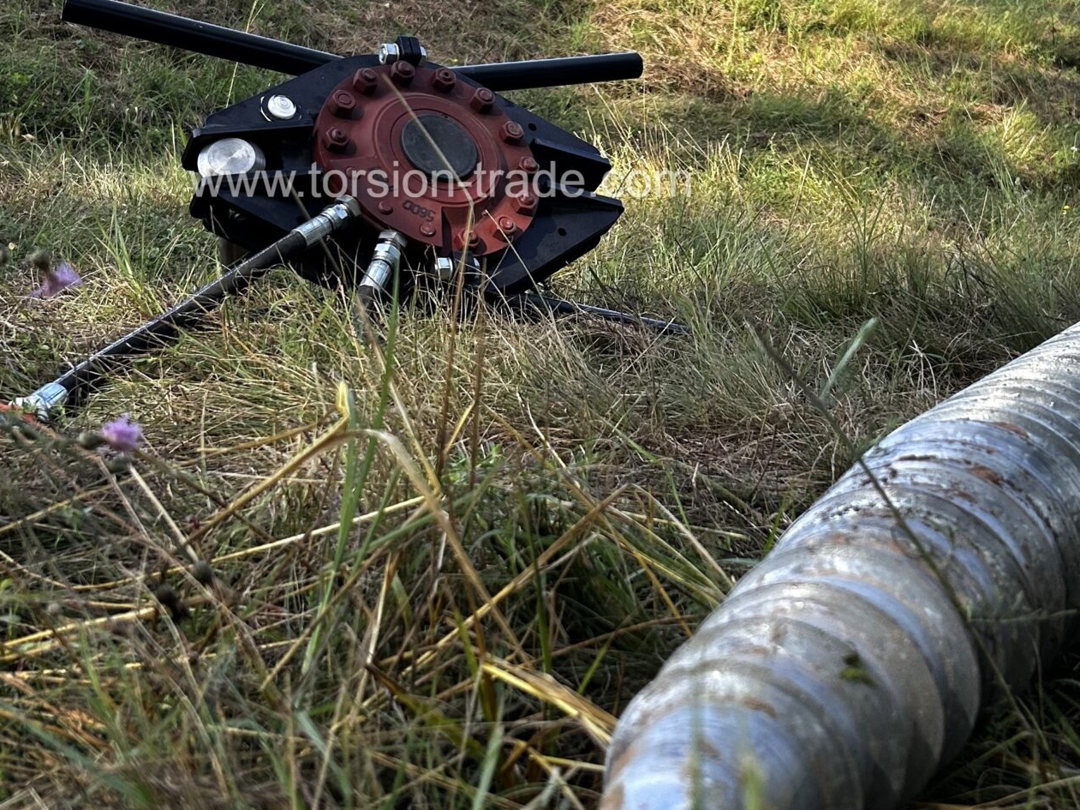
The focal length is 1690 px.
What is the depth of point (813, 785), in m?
1.08
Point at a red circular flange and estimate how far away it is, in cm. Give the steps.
Location: (415, 154)
Edges: (325, 102), (532, 218)
Apparent size = sqrt((532 - 325)^2 + (218 - 102)^2) = 237 px
Physical size: about 32.5 cm
Depth = focal length * physical size / apparent size = 1690 * 32.5 / 237 = 231.8 cm
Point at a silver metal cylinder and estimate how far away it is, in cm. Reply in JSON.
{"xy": [909, 597], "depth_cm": 120.8}
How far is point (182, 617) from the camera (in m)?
1.40
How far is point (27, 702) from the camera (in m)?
1.29
